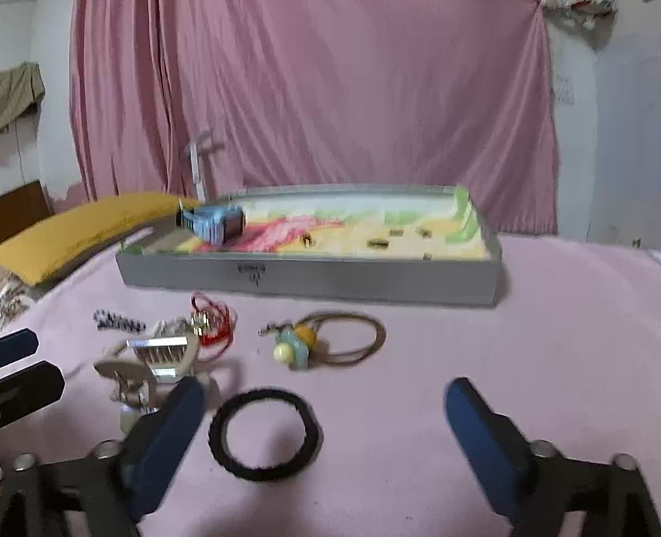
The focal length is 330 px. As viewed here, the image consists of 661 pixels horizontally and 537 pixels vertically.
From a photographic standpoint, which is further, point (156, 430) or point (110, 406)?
point (110, 406)

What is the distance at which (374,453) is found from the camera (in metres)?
0.128

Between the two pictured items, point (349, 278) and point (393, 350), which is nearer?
point (393, 350)

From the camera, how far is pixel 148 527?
0.296 ft

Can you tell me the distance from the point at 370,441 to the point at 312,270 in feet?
0.425

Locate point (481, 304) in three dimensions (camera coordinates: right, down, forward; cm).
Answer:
(10.8, 2.5, 21.9)

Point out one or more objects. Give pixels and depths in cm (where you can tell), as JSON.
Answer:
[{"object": "blue watch", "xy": [217, 224], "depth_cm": 33.7}, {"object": "black hair tie", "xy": [265, 428]}, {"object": "pink curtain", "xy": [308, 67], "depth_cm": 113.7}, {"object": "grey tray", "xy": [308, 277], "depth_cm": 23.9}]

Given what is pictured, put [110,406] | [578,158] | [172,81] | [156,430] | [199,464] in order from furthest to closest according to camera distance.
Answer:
[172,81]
[578,158]
[110,406]
[199,464]
[156,430]

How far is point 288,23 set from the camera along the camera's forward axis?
105.6 cm

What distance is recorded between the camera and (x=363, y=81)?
1116mm

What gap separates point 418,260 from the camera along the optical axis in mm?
214

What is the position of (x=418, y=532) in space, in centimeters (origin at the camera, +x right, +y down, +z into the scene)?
(3.3, 9.6, 9.0)

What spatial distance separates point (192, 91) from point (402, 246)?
4.671ft

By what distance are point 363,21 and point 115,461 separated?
1364mm

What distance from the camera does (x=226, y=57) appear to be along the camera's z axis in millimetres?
1167

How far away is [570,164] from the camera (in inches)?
40.45

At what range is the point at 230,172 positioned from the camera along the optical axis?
141.4 centimetres

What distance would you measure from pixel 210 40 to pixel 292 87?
18.20 inches
